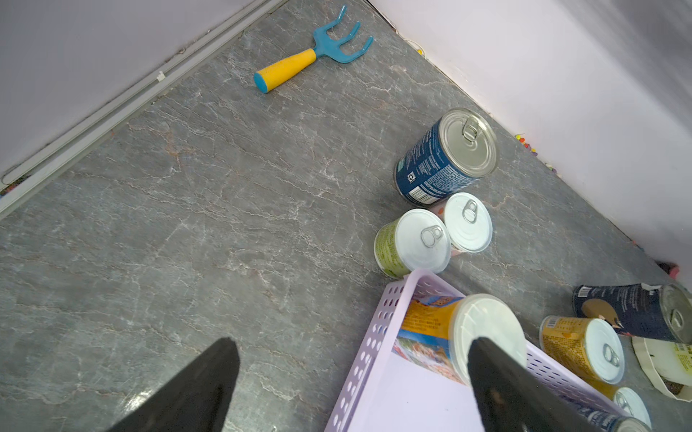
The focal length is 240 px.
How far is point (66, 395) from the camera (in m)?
0.206
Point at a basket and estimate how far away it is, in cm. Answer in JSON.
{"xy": [393, 396], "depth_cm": 28.7}
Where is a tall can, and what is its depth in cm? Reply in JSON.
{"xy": [452, 156], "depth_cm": 27.0}
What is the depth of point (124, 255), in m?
0.243
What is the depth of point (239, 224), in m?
0.285
